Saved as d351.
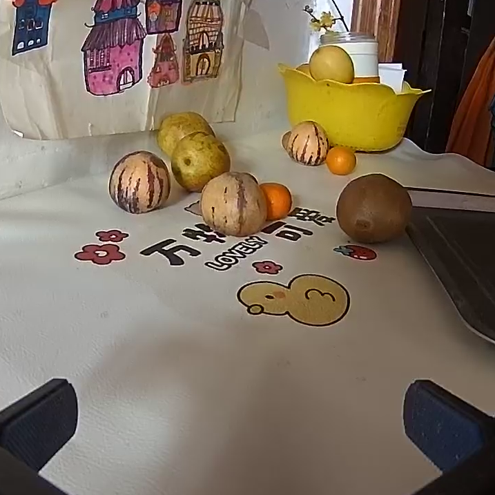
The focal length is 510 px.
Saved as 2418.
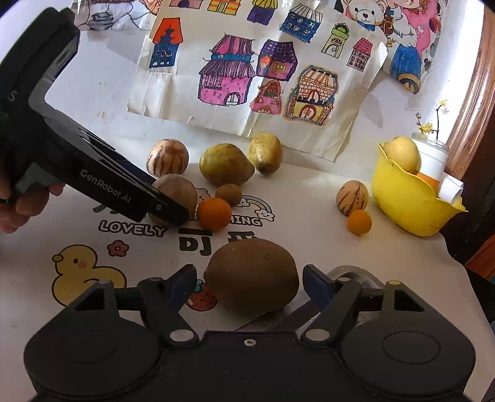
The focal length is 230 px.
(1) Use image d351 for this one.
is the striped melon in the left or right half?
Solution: Left.
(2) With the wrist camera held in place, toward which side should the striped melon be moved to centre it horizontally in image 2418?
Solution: Left.
